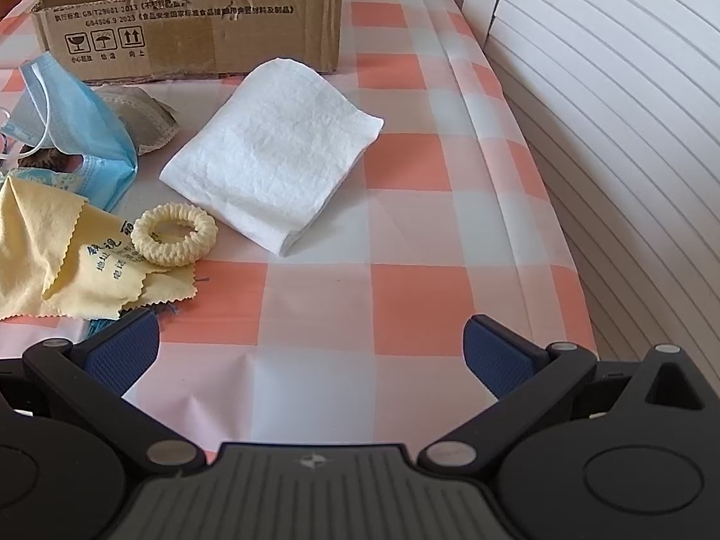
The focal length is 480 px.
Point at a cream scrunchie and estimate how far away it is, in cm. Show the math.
Pixel: (182, 253)
Edges: (137, 251), (212, 217)
Apparent size = √((212 − 137)² + (251 − 217)²) = 82 px
Actual size ≈ 4.6 cm
Distance = focal length × actual size / apparent size = 480 × 4.6 / 82 = 26.9 cm
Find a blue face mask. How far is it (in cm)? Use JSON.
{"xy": [58, 112], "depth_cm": 24.1}
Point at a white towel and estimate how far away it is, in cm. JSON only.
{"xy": [284, 141], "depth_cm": 28.8}
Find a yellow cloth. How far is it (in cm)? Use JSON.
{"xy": [48, 253], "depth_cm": 23.6}
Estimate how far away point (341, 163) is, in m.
0.282
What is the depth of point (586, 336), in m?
0.228
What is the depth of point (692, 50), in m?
0.261
